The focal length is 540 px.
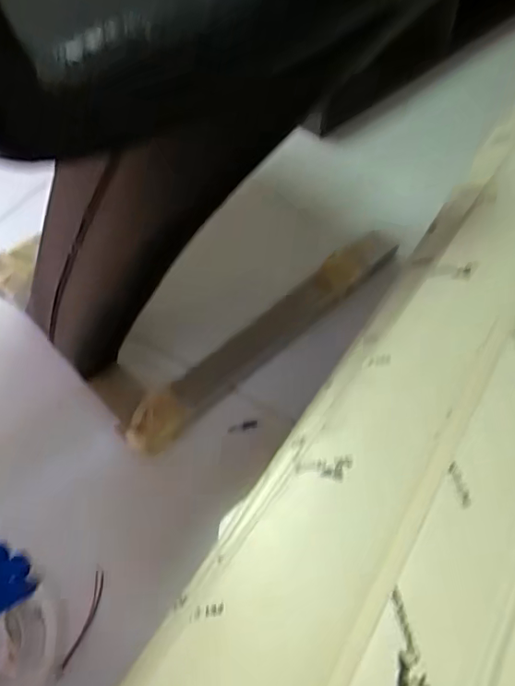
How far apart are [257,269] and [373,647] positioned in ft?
2.781

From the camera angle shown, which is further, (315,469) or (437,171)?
(437,171)

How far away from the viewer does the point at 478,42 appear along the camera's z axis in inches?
46.76

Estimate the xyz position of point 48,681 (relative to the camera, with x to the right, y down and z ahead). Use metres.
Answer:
(-0.204, 0.331, 0.523)

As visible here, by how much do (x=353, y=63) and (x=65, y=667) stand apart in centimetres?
64.9

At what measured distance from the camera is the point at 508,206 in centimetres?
64.3

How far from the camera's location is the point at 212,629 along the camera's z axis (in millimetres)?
398

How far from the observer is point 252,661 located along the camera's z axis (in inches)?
15.07

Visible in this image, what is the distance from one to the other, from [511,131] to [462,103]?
0.316m

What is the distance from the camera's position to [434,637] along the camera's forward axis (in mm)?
322

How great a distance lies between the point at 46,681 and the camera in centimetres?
52.3

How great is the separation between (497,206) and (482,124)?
0.464 metres

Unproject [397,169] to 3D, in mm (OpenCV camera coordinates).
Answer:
(266, -331, 1018)

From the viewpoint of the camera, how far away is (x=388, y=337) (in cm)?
54.0

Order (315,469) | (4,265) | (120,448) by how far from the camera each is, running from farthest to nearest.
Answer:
(4,265)
(120,448)
(315,469)

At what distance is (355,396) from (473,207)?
0.297 metres

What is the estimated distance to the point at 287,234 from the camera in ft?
3.412

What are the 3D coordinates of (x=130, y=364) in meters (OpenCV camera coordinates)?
(-0.169, 0.029, 0.714)

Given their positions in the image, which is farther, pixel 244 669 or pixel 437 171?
pixel 437 171

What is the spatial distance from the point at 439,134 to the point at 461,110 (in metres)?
0.060

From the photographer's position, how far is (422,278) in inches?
23.33

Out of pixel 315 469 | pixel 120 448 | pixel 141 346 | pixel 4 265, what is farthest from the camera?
pixel 4 265

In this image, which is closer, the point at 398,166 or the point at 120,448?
the point at 120,448
